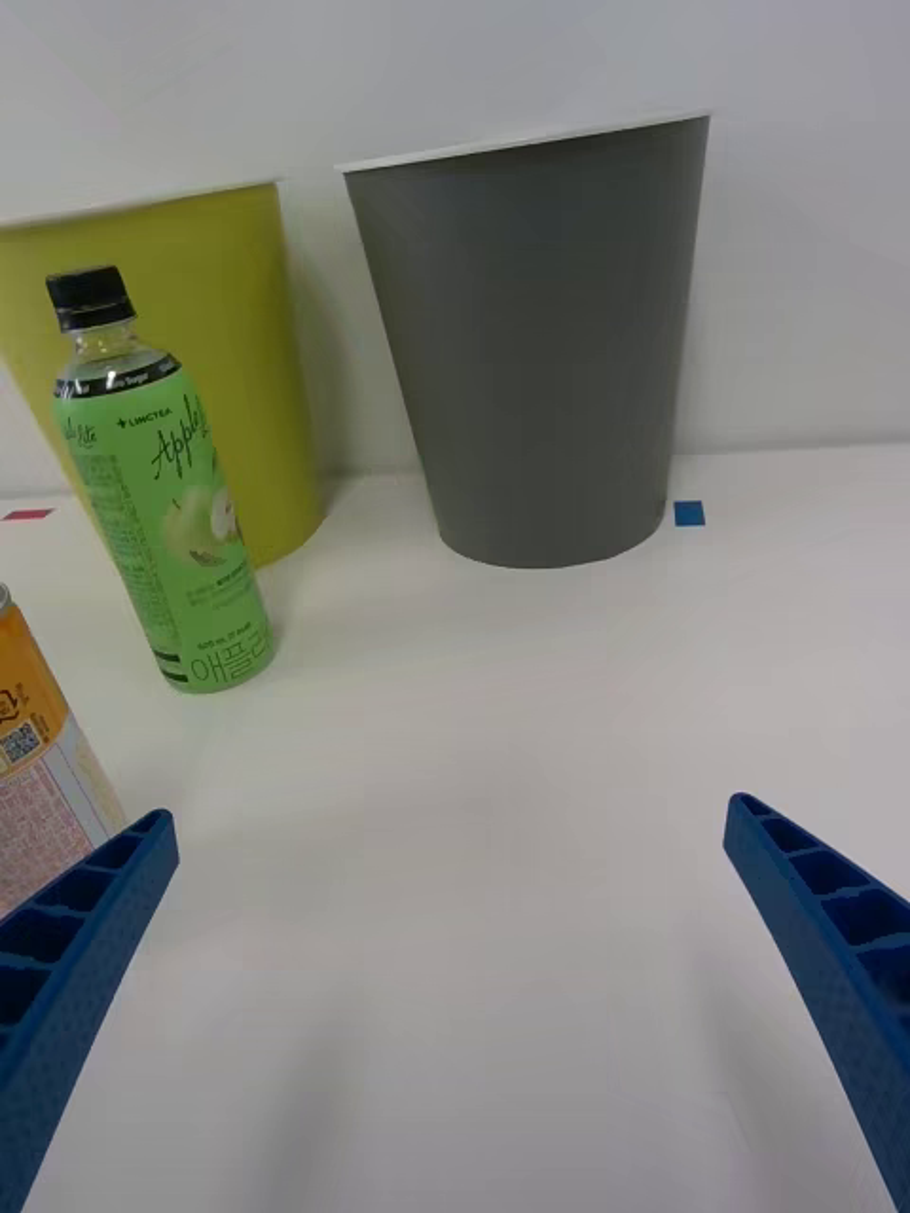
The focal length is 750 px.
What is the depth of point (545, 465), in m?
0.421
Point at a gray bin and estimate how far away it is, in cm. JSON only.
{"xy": [535, 338], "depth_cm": 37.9}
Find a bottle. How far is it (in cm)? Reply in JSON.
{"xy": [143, 448], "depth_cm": 32.2}
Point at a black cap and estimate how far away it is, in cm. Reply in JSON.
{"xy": [93, 296], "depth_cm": 30.6}
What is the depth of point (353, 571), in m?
0.489
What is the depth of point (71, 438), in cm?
32.3
